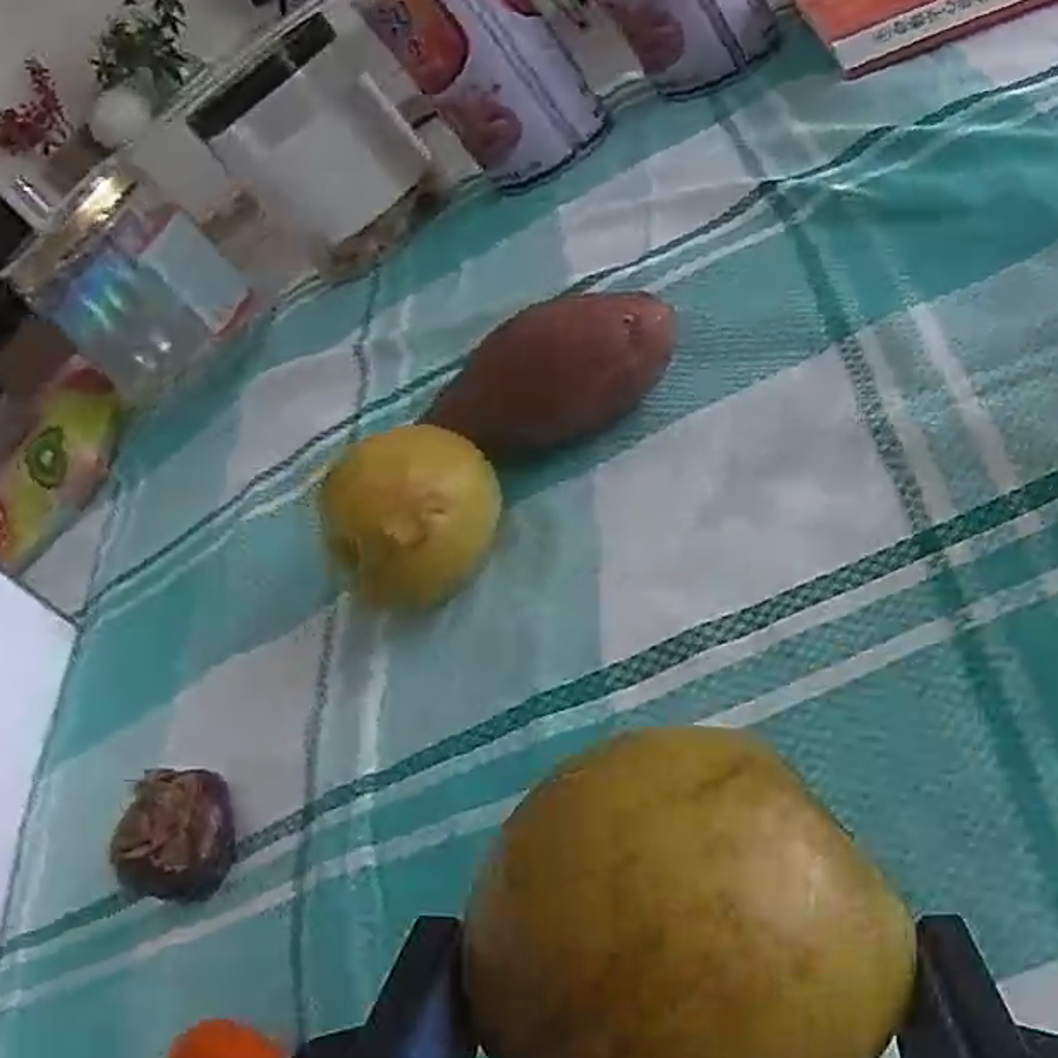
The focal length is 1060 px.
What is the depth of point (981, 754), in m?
0.191
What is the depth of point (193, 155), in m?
2.423
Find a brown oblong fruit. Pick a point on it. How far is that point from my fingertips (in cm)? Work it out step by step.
Where the fingertips would meet: pixel (692, 963), depth ≈ 12.9 cm
Brown oblong fruit: pixel (565, 370), depth ≈ 28.0 cm
Forward = object depth − fingertip depth = 28.0 − 12.9 = 15.1 cm
Right of the fingertips ≈ -3.3 cm
Down from the fingertips ≈ -11.9 cm
Distance = √(forward² + right² + down²) = √(15.1² + (-3.3)² + (-11.9)²) = 19.5 cm
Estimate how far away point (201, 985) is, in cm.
26.2
